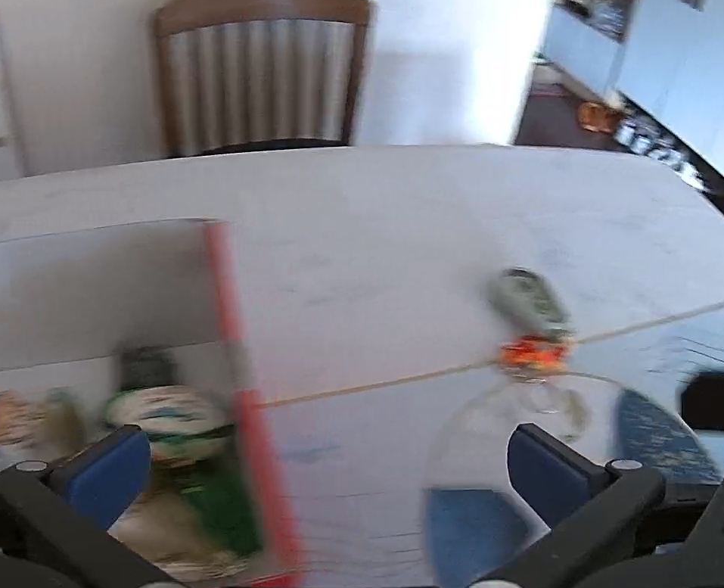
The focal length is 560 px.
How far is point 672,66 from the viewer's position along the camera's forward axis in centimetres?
213.5

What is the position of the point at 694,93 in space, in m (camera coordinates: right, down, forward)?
(1.471, -0.871, 2.065)

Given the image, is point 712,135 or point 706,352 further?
point 712,135

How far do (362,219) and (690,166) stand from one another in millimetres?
2313

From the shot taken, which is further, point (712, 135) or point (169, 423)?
point (712, 135)

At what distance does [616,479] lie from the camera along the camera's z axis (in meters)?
0.093

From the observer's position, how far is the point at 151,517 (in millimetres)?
262

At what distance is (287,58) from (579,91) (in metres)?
2.205

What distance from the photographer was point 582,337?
44.9 centimetres

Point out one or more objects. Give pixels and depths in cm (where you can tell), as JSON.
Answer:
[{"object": "small grey can", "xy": [529, 300], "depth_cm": 44.0}, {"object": "clear glass bowl", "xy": [579, 442]}, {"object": "wooden chair", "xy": [261, 70], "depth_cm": 111.5}, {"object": "green-and-white round tin", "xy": [166, 419], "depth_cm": 27.1}, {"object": "white table", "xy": [374, 213], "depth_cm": 52.9}]

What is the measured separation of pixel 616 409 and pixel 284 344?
25.7cm

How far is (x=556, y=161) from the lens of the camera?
0.657 m

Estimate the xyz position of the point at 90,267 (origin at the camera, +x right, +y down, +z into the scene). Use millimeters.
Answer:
(-165, -16, 317)

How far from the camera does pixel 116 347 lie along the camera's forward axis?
366 mm

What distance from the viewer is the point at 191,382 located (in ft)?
1.203

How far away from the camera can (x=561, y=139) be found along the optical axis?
7.995 feet

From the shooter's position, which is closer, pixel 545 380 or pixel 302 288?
pixel 545 380

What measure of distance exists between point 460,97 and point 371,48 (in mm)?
303
